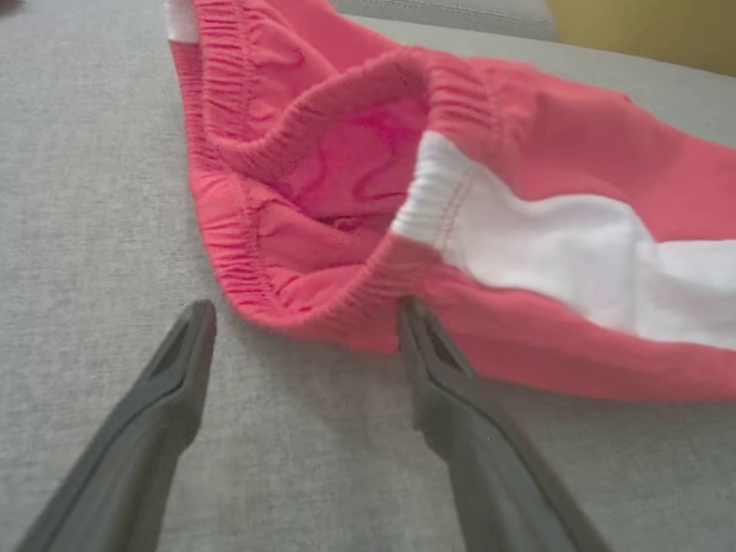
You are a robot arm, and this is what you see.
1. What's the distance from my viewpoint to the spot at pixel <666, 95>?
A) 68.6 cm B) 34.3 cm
B) 34.3 cm
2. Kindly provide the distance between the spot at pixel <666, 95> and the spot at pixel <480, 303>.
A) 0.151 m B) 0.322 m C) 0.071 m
B) 0.322 m
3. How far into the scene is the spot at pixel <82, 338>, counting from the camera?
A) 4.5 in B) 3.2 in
A) 4.5 in
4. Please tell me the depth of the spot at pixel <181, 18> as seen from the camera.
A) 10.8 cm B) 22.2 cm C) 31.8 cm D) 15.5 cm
D) 15.5 cm
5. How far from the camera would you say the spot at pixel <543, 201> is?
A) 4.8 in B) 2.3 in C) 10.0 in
A) 4.8 in
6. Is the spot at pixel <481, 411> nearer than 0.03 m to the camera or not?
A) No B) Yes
A) No
